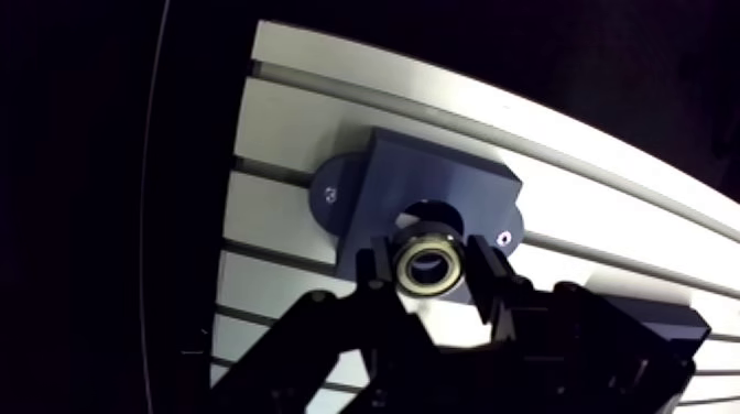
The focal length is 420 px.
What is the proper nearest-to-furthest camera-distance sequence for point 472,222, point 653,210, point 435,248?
point 435,248
point 472,222
point 653,210

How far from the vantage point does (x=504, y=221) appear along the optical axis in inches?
7.81

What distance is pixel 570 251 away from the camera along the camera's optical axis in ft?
0.811

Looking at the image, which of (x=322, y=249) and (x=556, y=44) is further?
(x=322, y=249)

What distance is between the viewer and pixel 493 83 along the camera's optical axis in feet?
0.649

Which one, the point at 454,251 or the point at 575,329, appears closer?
the point at 575,329

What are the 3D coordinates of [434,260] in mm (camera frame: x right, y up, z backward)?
(34, -21, -177)

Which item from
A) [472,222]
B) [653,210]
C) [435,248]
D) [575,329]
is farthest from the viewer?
[653,210]

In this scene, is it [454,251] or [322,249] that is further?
[322,249]

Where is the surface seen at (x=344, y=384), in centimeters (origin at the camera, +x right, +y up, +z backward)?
(-0.7, -12.6, -28.9)

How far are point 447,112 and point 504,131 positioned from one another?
0.034 metres

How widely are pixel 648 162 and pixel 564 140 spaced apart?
6.7cm

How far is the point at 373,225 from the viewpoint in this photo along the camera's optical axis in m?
0.197

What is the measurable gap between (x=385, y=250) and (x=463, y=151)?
0.263 feet

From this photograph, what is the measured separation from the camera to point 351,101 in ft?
0.663

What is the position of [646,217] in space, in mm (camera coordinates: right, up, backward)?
(193, -4, -230)

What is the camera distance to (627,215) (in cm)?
22.9

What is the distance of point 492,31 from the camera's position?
18.6 cm

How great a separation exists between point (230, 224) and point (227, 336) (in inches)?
3.42

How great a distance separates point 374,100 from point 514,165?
8.2cm

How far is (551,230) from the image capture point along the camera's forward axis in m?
0.232

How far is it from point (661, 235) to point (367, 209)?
21.2 centimetres

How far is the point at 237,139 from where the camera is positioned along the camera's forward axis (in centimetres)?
20.6
